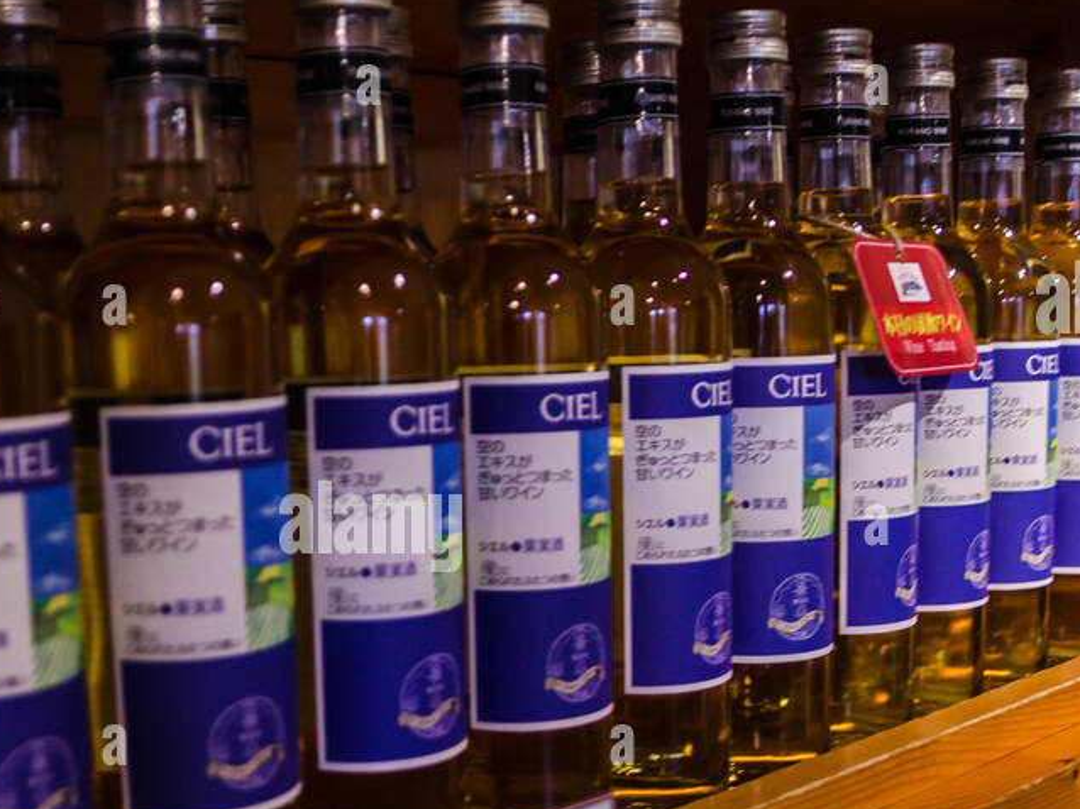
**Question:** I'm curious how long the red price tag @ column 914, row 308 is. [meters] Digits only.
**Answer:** 0.059

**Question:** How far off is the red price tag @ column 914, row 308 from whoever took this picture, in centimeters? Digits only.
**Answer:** 76.3

